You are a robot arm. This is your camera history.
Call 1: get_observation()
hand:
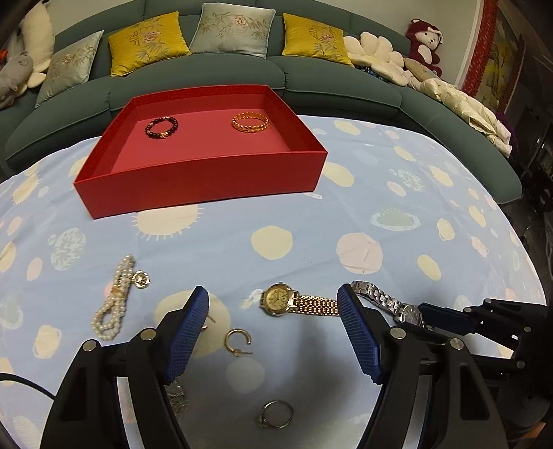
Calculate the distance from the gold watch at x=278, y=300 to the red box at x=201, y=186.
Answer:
Roughly 11.6cm.
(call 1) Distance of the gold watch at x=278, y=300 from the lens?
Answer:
Roughly 14.5cm.
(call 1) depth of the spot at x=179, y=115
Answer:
Roughly 32.3cm.
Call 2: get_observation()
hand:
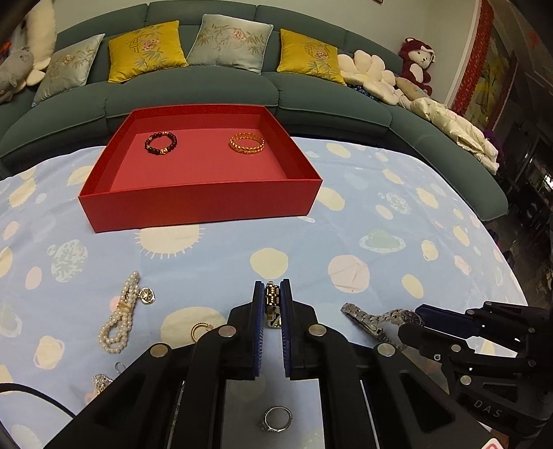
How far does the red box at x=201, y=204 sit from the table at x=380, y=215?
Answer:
Roughly 23.2cm.
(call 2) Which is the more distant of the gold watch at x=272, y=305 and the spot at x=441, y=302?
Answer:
The spot at x=441, y=302.
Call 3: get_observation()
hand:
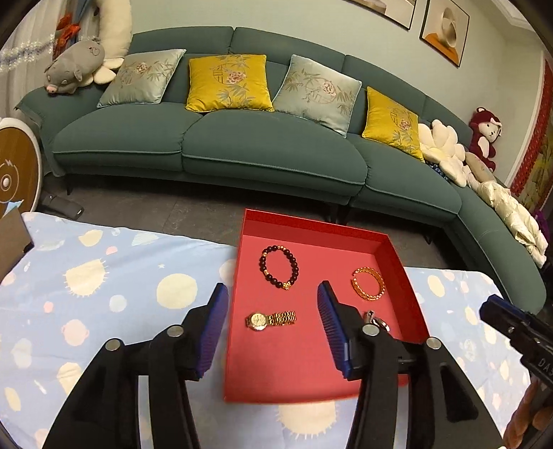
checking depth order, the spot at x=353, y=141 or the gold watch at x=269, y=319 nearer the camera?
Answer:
The gold watch at x=269, y=319.
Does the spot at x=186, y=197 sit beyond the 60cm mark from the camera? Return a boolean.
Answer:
True
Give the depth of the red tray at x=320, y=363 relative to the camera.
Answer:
Roughly 20.8cm.
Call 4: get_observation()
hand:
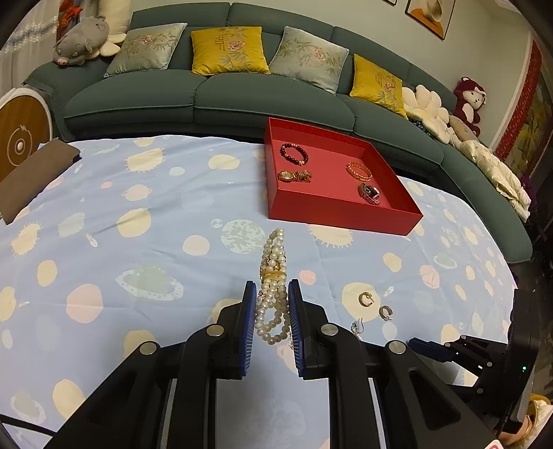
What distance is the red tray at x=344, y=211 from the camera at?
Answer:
Roughly 27.7cm.
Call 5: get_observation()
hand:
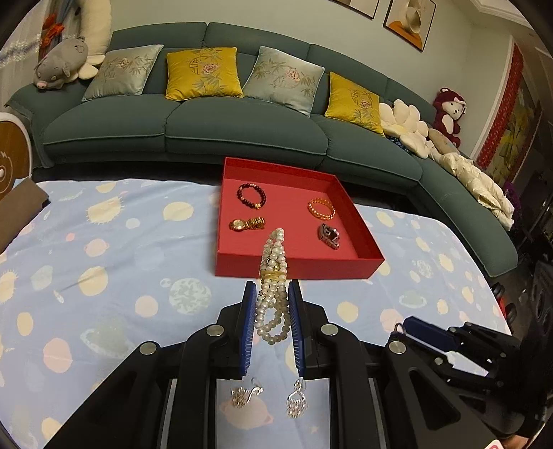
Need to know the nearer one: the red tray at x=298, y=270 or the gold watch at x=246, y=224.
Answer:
The red tray.
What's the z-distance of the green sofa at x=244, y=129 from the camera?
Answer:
Roughly 82.7cm.
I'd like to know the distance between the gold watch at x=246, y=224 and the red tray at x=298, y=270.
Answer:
Roughly 11.4cm.
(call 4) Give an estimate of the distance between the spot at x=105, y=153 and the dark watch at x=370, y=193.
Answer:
Roughly 48.6cm.
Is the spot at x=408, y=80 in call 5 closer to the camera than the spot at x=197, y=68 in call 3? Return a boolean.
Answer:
False
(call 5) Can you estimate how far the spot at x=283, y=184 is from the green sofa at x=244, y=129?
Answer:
Roughly 48.7cm.
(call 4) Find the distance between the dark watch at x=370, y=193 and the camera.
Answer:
Roughly 37.0cm.
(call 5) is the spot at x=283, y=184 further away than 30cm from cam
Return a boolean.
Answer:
True
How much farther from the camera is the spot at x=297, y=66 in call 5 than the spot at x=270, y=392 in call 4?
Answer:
91.3cm.
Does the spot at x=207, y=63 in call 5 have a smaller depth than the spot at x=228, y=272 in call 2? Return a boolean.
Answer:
False
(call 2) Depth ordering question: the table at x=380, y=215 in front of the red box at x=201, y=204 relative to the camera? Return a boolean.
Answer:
False
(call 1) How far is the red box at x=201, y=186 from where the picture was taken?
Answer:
Roughly 18.6cm.
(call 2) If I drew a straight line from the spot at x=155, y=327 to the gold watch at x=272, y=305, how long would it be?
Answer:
Roughly 9.4cm.
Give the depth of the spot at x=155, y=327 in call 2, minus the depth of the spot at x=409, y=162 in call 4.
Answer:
-89.7cm.
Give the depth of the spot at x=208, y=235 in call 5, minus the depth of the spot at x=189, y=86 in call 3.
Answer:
-62.7cm.
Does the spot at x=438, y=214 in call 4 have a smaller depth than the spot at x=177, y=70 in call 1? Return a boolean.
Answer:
True
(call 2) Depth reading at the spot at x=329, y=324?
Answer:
Roughly 16.5cm.
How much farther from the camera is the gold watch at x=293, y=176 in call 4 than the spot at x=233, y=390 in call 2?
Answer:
23.0cm.
